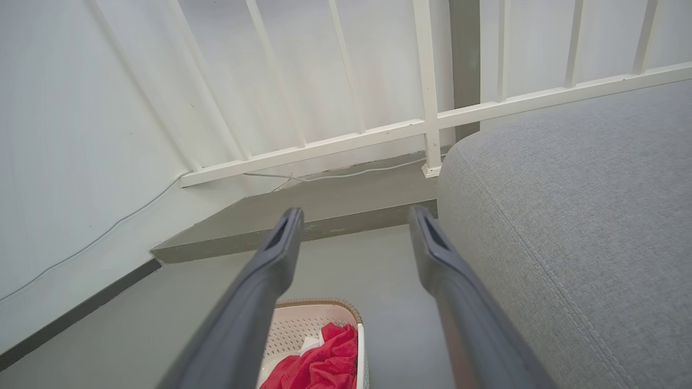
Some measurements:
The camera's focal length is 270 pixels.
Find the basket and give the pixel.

column 303, row 324

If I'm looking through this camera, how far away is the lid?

I can't spot any lid.

